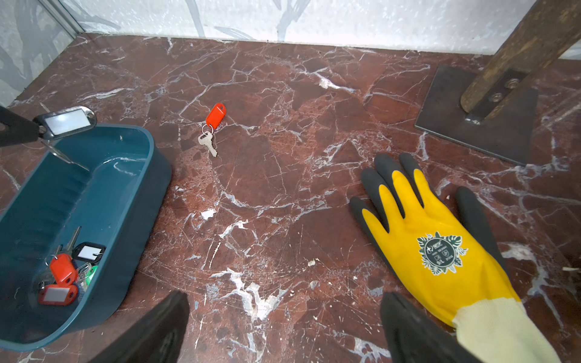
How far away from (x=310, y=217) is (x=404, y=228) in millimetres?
112

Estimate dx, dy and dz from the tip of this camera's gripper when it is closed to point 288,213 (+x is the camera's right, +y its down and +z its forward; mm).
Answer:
(7, -11, 187)

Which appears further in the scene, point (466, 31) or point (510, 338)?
point (466, 31)

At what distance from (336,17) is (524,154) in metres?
0.37

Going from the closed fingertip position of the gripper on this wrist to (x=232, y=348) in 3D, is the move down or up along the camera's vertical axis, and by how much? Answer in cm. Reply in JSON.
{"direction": "down", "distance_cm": 12.0}

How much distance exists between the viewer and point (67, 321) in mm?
191

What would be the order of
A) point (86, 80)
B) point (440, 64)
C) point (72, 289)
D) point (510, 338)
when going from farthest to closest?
point (86, 80), point (440, 64), point (72, 289), point (510, 338)

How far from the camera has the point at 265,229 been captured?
0.28m

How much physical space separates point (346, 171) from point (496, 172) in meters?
0.20

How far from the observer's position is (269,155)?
1.062 ft

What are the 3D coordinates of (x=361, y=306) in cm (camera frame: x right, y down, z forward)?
(8.7, 12.9, 22.9)

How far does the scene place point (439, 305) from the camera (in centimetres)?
19.9

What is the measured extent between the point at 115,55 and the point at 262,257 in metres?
0.57

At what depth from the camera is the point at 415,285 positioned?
21.2 cm

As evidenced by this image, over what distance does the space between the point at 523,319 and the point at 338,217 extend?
17.8 cm

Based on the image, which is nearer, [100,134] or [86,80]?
[100,134]

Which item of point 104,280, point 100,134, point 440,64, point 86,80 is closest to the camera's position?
point 104,280

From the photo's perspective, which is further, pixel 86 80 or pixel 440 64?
pixel 86 80

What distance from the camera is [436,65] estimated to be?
1.200 ft

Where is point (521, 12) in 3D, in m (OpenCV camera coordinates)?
(0.395, -0.265, 0.339)

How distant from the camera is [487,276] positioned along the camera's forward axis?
197 mm

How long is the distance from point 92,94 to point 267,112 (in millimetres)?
388

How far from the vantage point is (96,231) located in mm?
297

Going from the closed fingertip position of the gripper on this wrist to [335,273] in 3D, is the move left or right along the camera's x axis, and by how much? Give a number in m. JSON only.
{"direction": "right", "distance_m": 0.061}

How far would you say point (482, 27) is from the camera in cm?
36.7

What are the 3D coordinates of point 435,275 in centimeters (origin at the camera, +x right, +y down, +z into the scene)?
(15.8, 8.9, 21.2)

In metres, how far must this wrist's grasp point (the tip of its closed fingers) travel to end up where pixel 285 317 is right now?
0.16
